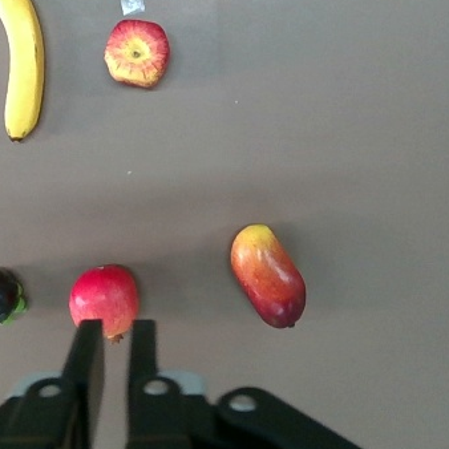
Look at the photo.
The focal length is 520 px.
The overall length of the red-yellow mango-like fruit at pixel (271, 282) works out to 11.4 cm.
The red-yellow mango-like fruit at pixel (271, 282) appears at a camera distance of 54.5 cm.
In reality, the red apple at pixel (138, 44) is 6.3 cm wide.
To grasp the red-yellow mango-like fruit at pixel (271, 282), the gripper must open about 6.1 cm.
